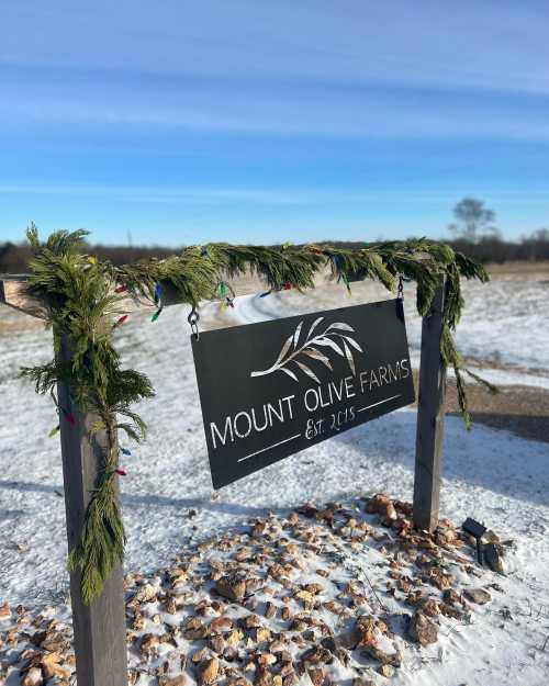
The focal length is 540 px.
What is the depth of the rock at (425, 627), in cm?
277.9
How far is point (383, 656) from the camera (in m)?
2.625
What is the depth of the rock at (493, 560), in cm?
348.8
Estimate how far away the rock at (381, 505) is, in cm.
407.8
